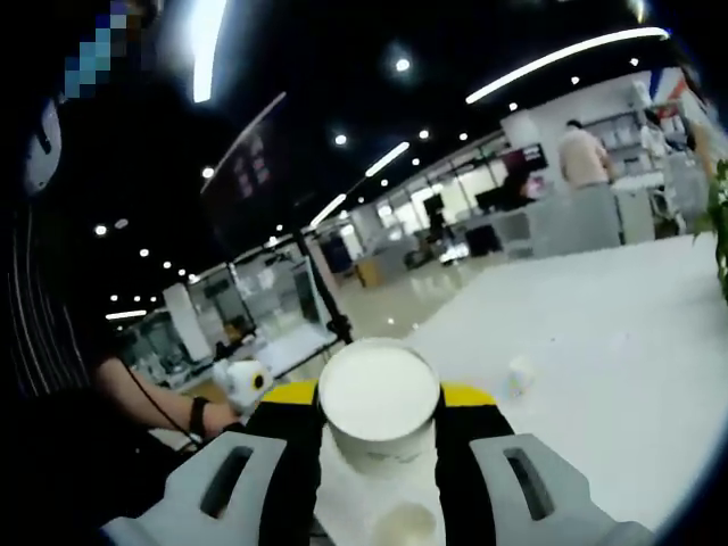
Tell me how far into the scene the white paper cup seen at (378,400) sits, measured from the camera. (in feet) ~0.3 ft
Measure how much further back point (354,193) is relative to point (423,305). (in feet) ~6.8 ft
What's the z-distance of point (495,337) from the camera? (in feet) ~1.9 ft
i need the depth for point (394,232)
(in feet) ~18.6 ft
